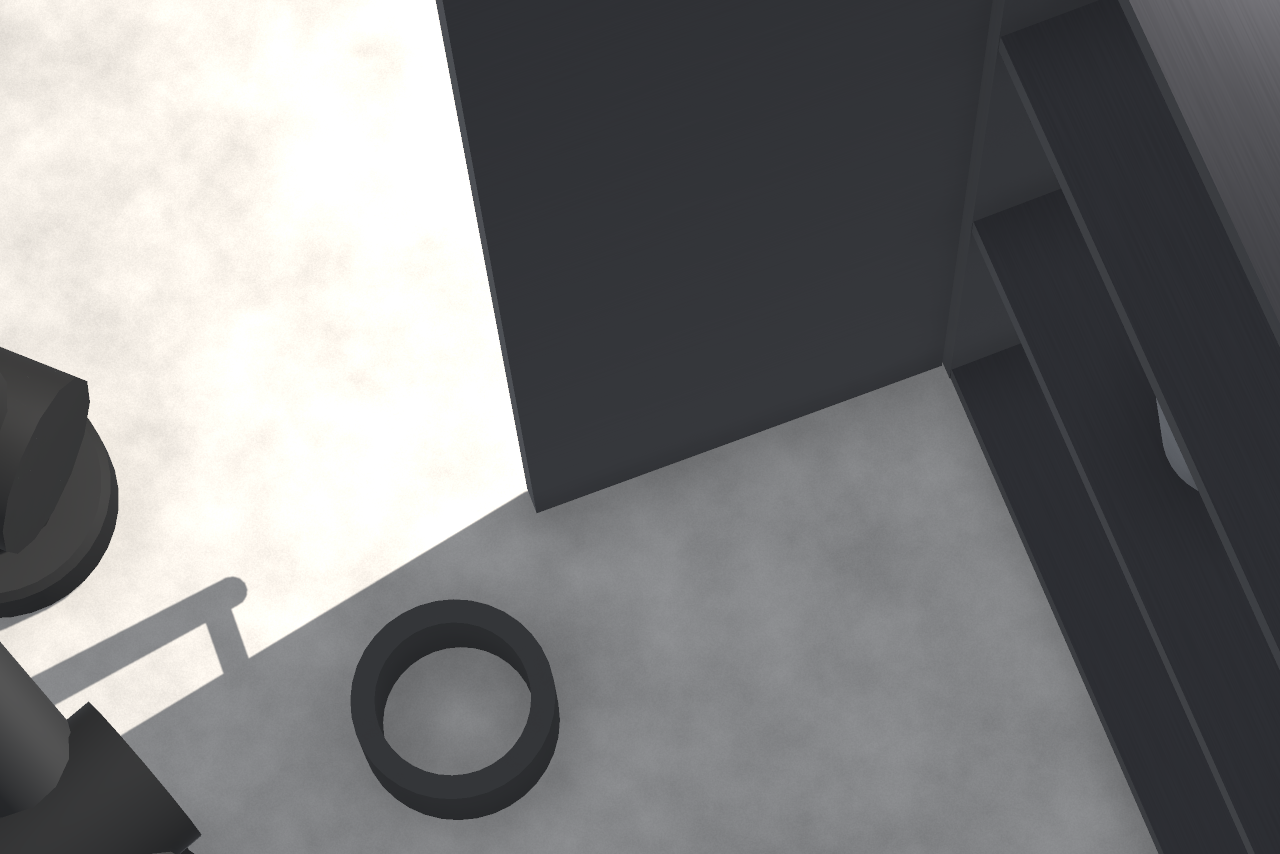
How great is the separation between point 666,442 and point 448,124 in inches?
8.78

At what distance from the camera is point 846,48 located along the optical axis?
159.1 centimetres

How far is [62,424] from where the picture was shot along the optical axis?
1898 mm

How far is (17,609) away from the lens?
199.8 cm

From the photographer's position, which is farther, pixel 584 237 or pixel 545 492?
pixel 545 492

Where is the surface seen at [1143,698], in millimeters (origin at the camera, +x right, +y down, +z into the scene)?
(247, 133, 1970)

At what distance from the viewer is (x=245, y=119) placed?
209.0cm

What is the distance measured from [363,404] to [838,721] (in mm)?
291

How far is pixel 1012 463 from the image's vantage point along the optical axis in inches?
79.06

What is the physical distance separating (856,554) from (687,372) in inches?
6.62

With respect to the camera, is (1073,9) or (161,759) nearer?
(1073,9)

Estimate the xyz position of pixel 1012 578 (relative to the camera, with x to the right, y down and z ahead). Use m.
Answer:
(0.186, 0.076, 2.004)

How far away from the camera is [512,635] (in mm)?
1953

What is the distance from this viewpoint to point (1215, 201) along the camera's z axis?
138.1 centimetres

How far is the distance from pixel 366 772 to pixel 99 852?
457mm

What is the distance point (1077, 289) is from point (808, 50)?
0.281 meters

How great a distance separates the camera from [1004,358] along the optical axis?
2.025 metres

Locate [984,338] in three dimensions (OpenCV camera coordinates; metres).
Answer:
(0.171, -0.044, 1.996)

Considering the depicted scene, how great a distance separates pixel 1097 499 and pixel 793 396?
25.2 centimetres

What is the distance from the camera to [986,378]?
202.2 centimetres

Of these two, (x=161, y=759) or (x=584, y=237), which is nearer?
(x=584, y=237)
